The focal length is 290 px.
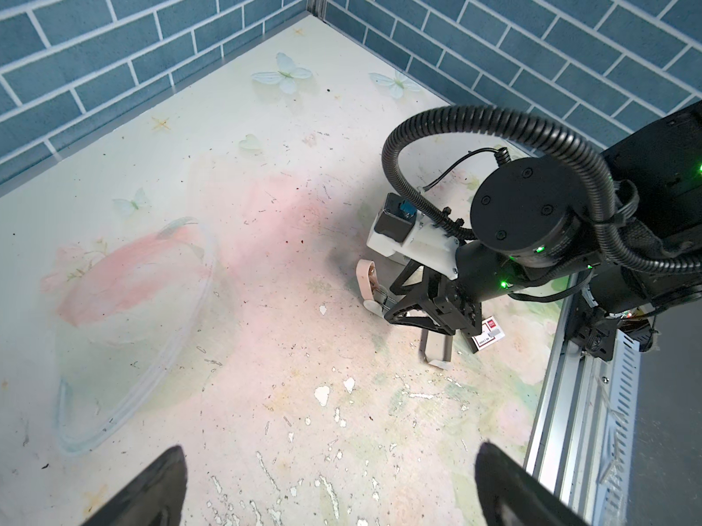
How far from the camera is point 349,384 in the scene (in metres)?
0.351

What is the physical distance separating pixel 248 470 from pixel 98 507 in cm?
13.5

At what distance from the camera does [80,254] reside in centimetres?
33.4

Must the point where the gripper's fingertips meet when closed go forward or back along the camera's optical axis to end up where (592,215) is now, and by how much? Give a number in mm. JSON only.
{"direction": "forward", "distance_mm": 84}

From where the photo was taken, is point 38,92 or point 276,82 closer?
point 38,92

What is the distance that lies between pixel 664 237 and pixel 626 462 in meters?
0.377

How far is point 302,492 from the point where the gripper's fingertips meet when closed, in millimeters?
262

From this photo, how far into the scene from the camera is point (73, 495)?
0.778ft

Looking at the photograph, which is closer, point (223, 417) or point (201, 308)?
point (223, 417)

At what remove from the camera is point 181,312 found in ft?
1.100

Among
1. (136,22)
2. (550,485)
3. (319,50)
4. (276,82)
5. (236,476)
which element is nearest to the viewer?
(236,476)

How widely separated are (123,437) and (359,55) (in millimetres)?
746

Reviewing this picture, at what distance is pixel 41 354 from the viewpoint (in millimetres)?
278

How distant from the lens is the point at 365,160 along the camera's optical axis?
0.532m

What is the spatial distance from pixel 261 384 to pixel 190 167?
313mm

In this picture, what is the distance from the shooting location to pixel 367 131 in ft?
1.867

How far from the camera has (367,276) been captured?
0.352 meters

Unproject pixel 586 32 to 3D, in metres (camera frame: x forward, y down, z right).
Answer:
(0.551, -0.354, 0.385)

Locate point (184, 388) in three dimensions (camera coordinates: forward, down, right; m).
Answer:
(0.300, 0.128, -0.182)

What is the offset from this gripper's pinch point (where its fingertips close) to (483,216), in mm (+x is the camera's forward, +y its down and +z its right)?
(121, -86, 96)

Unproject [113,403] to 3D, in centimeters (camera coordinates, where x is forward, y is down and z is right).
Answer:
(27.7, 13.5, -24.5)

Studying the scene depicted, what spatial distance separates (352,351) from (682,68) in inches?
25.68

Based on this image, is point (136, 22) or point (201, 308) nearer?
point (201, 308)

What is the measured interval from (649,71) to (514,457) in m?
0.606

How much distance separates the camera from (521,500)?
0.069 meters

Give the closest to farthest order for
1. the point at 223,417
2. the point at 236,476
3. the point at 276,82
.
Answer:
the point at 236,476 < the point at 223,417 < the point at 276,82

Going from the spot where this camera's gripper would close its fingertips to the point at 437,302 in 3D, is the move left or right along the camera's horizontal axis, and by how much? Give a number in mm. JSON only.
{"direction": "right", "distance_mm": 89}
